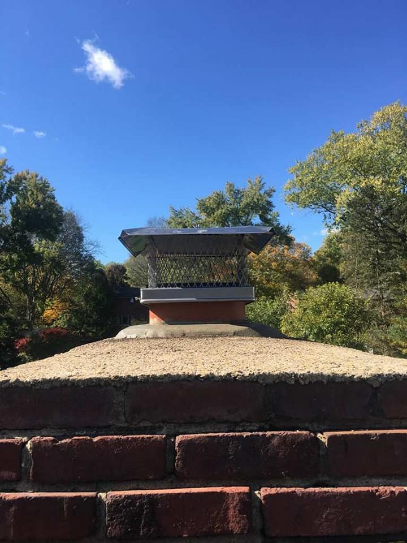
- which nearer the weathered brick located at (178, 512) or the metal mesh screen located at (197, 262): the weathered brick
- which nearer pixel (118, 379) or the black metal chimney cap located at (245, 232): pixel (118, 379)
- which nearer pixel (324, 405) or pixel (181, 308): pixel (324, 405)
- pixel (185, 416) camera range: 74.3cm
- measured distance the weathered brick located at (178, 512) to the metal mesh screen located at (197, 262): 93.1cm
